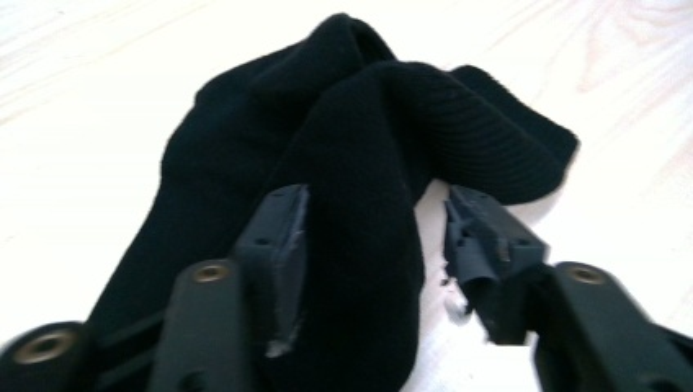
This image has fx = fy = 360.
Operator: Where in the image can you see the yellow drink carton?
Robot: Not in this picture
